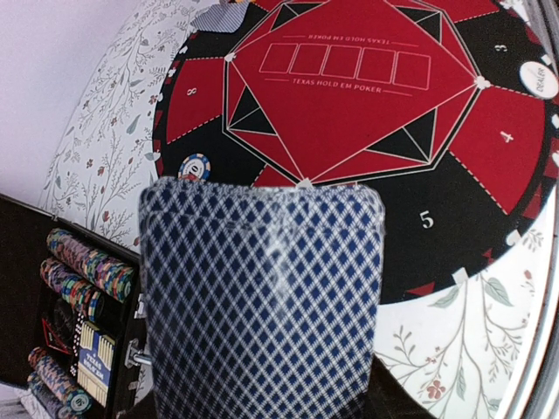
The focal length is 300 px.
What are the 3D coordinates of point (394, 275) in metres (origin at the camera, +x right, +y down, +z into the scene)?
(0.093, 0.055, 0.220)

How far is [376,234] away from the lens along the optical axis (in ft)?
0.234

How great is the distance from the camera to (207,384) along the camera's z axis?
0.201 feet

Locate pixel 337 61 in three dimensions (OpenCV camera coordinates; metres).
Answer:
(0.064, -0.153, 0.286)

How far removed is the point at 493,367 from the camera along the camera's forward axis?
171 mm

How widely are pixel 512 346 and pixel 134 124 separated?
49.5 cm

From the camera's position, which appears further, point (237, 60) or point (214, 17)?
point (214, 17)

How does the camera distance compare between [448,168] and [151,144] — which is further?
[151,144]

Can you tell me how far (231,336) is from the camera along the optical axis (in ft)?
0.209

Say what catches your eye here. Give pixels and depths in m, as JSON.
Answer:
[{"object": "deck", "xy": [262, 297], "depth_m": 0.065}]

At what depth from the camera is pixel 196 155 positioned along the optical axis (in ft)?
1.027

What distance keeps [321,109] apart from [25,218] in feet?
1.379

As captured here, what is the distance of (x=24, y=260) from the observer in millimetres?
319

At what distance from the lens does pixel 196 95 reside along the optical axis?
340 millimetres

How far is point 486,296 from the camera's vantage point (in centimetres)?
19.0

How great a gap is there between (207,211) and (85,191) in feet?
1.351

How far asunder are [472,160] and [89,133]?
1.714ft

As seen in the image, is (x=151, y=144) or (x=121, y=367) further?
(x=151, y=144)
